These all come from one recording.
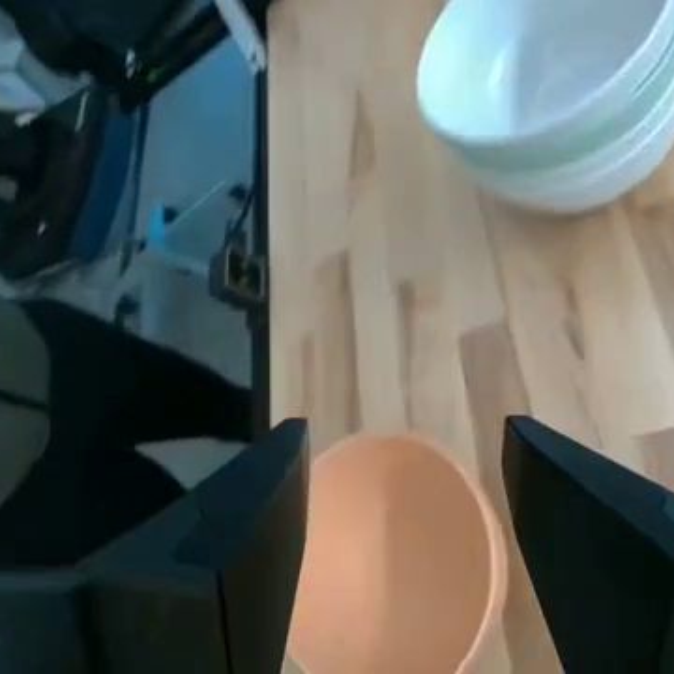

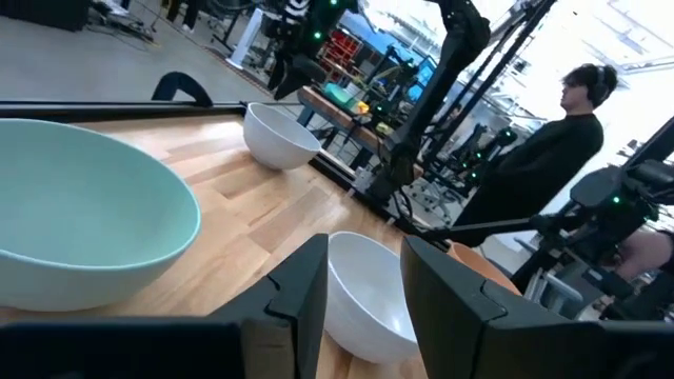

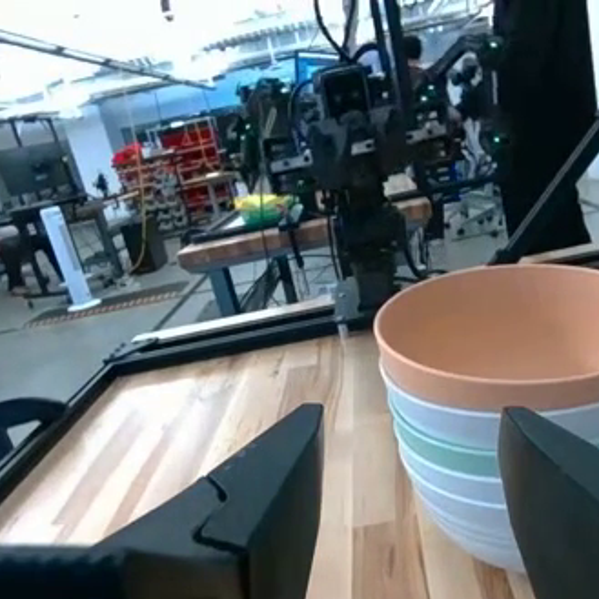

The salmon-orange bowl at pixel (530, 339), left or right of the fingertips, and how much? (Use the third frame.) Best guess: 8.9 centimetres to the right.
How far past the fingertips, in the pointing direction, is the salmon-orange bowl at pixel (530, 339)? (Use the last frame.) 24.5 centimetres more.
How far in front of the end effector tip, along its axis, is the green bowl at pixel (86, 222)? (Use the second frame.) 15.7 centimetres.
